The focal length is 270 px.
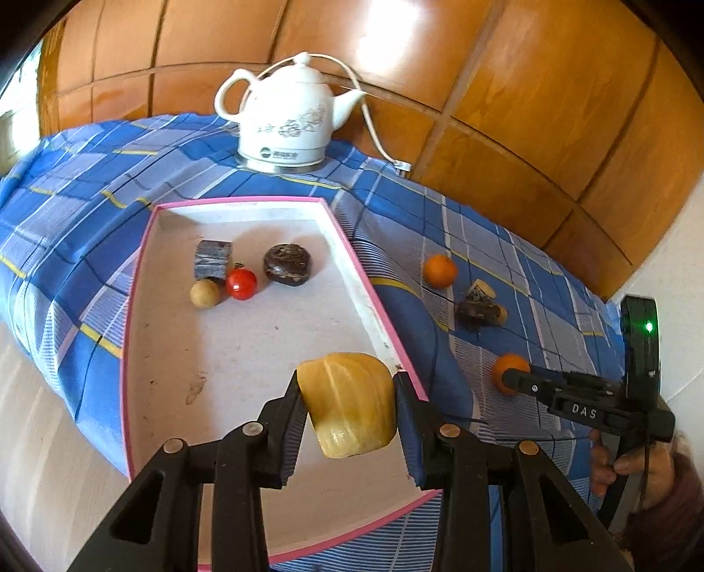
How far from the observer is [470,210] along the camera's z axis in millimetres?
509

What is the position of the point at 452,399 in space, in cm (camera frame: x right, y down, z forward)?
(7.9, 7.1, 18.9)

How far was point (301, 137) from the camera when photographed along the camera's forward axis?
33.2cm

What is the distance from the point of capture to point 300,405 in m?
0.097

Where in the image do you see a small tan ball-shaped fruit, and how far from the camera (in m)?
[204, 293], 0.181 m

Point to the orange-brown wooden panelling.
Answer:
(528,88)

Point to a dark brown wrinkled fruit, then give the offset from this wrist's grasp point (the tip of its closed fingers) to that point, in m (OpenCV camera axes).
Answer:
[287, 265], offset (-0.051, -0.069, 0.087)

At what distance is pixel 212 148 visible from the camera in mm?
369

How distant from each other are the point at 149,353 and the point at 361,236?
0.751ft

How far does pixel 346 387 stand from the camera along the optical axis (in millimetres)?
105

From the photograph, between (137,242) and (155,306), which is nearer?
(155,306)

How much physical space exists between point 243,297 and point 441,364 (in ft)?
0.541

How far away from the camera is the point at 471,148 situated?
17.69 inches

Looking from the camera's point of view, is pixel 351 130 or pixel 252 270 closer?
pixel 252 270

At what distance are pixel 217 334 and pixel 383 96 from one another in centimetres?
52.1

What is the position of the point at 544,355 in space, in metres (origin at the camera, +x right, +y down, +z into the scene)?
(0.270, 0.067, 0.301)

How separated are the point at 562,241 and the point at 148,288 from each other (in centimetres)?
81.1

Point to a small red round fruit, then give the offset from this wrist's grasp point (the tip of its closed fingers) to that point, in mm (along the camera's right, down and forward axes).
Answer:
(241, 284), offset (-83, -52, 65)

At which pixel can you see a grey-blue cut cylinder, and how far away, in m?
[212,260], 0.187 m

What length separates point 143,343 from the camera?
156 millimetres

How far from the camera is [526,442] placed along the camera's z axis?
0.063m

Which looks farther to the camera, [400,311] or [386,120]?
[386,120]
